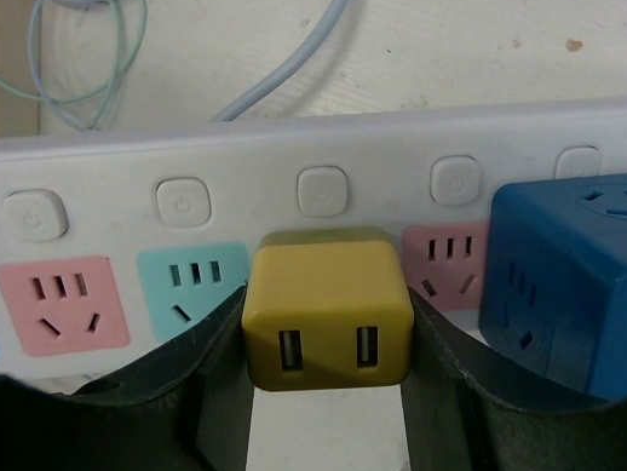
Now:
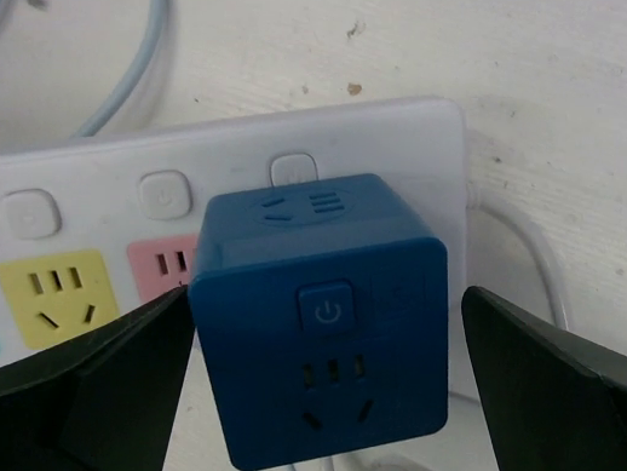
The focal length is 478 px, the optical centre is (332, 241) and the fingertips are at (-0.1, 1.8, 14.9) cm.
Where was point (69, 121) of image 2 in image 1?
[238, 70]
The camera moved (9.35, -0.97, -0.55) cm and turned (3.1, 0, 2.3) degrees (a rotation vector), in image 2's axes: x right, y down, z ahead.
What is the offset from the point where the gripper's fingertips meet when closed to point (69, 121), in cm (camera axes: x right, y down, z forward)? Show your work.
Match in image 1: (238, 70)
Lens distortion: small
Corrected for the turn = (238, 70) rotated by (-3.1, 0, -2.3) degrees = (233, 102)
Disparity in x = 233 − 69 = 164 px
Pixels from centre = 233 − 332 = -99 px
Depth = (focal length × move right − pixels from centre × move ahead) ÷ disparity = (478 × 9.35 − (-99) × (-0.55)) ÷ 164 = (4469.3 − 54.45) ÷ 164 = 4414.85 ÷ 164 = 26.9 cm
Right of the camera ≈ -15.0 cm
Down from the camera ≈ -6.8 cm
From the fingertips = (right, down, depth) − fingertips = (-15.0, -6.8, 26.9) − (-0.1, 1.8, 14.9) = (-14.9, -8.6, 12.0) cm
If I closed now, would that point be between the fingertips? no
